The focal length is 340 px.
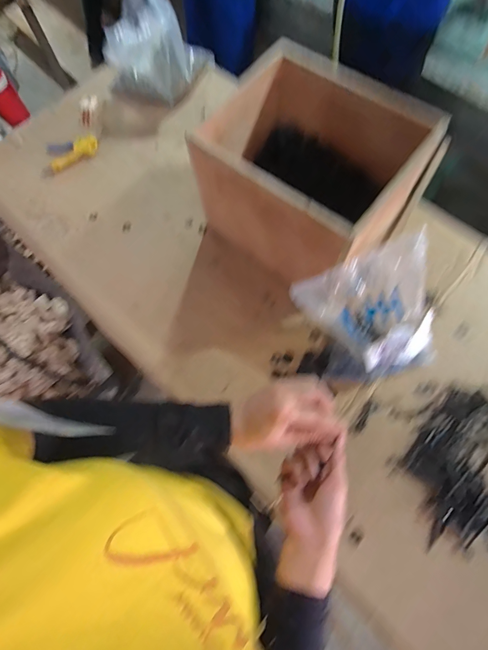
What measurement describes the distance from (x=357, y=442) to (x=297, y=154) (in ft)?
1.874

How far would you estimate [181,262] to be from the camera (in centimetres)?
72.9

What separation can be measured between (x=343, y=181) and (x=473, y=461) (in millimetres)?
553

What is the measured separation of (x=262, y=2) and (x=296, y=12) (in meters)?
0.138

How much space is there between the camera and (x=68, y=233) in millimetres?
774

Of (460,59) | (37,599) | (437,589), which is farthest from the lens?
(460,59)

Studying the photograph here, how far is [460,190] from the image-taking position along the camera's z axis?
1489 mm

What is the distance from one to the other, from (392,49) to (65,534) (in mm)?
1040

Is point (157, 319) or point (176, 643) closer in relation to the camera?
point (176, 643)

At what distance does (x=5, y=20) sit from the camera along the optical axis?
1960mm

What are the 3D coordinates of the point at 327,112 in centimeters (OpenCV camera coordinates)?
(16.1, -41.0, 65.2)

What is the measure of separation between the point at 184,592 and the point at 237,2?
1789mm

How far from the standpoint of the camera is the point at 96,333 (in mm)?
1578

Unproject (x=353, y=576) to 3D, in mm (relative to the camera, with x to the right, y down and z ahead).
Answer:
(168, 385, 518)

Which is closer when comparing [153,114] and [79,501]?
[79,501]

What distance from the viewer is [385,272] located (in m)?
0.532

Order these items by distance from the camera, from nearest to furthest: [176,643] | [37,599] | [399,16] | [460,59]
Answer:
[37,599] < [176,643] < [399,16] < [460,59]

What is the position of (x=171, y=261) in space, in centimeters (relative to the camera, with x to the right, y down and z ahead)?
(-15.8, -13.9, 73.3)

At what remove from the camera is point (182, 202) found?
2.570ft

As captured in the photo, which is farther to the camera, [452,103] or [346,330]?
[452,103]

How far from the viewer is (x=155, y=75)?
854mm

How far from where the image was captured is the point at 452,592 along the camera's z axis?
511 millimetres

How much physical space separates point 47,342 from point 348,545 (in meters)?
1.334
